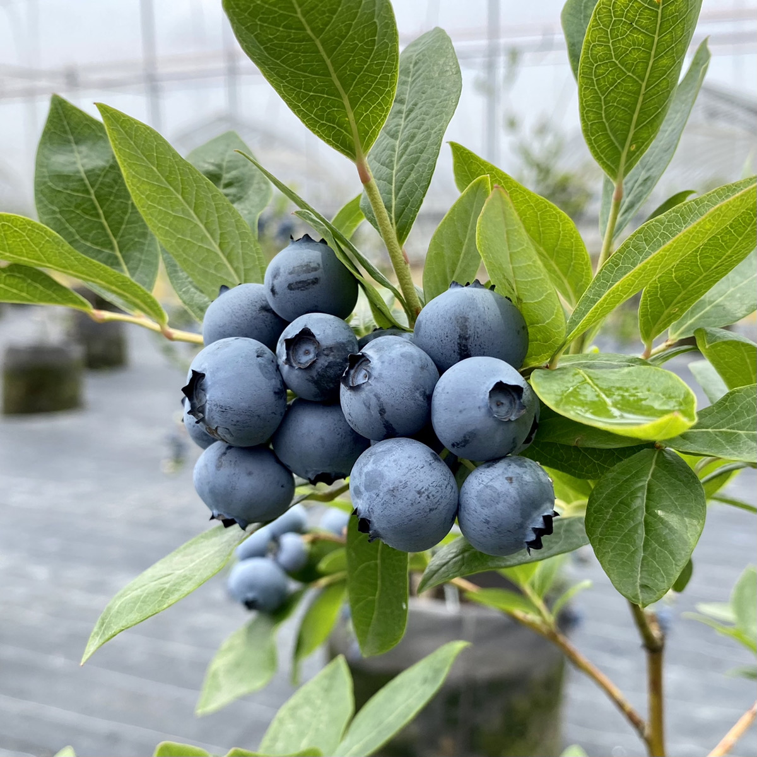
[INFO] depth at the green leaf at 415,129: 21.7 cm
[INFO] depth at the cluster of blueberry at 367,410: 18.6 cm
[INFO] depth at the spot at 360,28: 18.6 cm
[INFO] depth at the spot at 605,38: 20.1 cm
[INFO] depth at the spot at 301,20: 18.1 cm
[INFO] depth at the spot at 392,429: 18.7 cm
